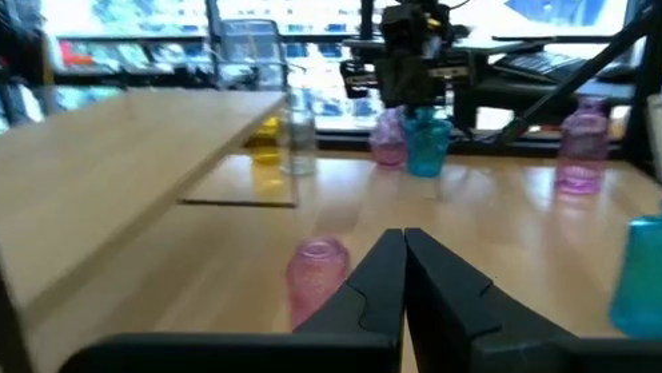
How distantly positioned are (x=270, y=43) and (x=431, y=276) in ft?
10.301

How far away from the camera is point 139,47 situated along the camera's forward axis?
2700 mm

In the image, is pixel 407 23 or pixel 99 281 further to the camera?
pixel 407 23

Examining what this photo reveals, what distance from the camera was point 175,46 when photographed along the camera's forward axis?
294.2 centimetres

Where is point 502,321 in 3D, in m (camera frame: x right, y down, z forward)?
(0.025, 0.019, 0.061)

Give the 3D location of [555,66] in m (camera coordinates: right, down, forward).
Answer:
(0.563, -0.300, 1.030)

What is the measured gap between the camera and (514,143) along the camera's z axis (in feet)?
2.323

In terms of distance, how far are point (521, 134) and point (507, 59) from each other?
458mm

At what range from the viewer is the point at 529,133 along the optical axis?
76.3cm

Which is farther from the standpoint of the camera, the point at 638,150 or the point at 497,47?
the point at 497,47

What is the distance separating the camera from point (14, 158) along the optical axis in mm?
288

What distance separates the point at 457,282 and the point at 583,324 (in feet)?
1.073

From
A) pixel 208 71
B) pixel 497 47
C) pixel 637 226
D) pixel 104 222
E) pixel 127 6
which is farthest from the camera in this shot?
pixel 127 6

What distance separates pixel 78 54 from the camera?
2.450 meters

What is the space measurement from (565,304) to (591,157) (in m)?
0.279

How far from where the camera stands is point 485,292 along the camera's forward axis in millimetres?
70

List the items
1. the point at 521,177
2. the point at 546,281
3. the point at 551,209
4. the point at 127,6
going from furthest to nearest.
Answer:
the point at 127,6
the point at 521,177
the point at 551,209
the point at 546,281

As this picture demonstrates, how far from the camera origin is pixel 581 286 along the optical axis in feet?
1.228

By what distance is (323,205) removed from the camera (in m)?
0.548

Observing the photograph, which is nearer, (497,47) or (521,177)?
(521,177)

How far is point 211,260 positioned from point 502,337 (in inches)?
16.18

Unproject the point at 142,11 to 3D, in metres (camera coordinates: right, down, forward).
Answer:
(-1.351, -1.258, 3.137)

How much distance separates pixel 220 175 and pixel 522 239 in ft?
1.386
